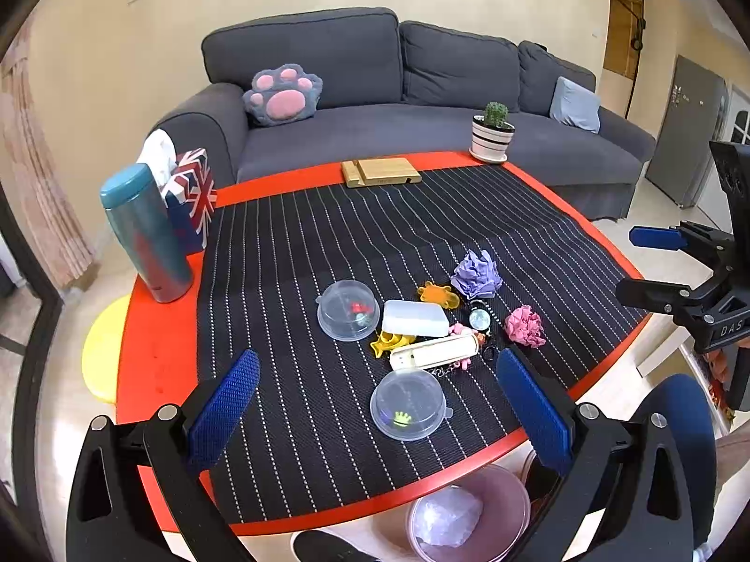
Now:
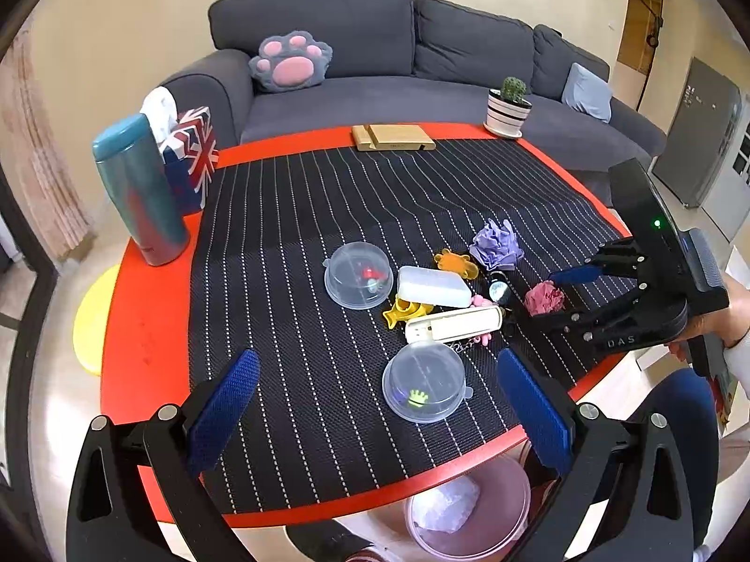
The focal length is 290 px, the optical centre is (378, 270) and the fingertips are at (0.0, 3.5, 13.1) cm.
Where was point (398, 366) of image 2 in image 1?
[383, 391]
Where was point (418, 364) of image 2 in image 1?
[402, 388]
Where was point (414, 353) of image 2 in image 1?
[398, 379]
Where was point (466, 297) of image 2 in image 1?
[444, 327]
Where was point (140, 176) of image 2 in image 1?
[145, 221]
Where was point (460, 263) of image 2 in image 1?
[441, 294]
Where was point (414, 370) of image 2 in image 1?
[398, 394]
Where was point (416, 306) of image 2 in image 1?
[398, 337]
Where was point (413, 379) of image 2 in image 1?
[398, 402]
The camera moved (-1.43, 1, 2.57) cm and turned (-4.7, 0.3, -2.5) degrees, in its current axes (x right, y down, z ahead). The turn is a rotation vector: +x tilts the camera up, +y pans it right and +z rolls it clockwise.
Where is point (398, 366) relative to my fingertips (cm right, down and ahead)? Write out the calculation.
In image 1: (383, 391)
Lens distortion: small
Without the rotation = (383, 391) rotated by (4.7, -0.3, 2.5) degrees = (377, 364)
Shift in x = 377 - 398 = -21 px
Pixels from centre = 377 - 378 = -1 px
Depth = (focal length * move right - pixels from centre * move ahead) / shift = (290 * (-1.43) - (-1) * 2.57) / (-21) = (-414.7 - (-2.57)) / (-21) = -412.13 / (-21) = 19.6 cm
Right of the camera ~ 1.4 cm
Down from the camera ~ 6.8 cm
From the fingertips = (right, down, depth) - fingertips = (1.4, 6.8, 19.6) - (0.0, 3.5, 13.1) = (1.4, 3.3, 6.5) cm
If I closed now, would that point be between the fingertips? no
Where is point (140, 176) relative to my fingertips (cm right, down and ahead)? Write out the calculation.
In image 1: (145, 221)
Lens distortion: too large to triangulate
Depth by eye ~ 18.5 cm
Right of the camera ~ -21.6 cm
Down from the camera ~ -8.6 cm
From the fingertips = (right, down, depth) - fingertips = (-21.6, -8.6, 18.5) - (0.0, 3.5, 13.1) = (-21.6, -12.1, 5.4) cm
If I closed now, would that point be between the fingertips? no
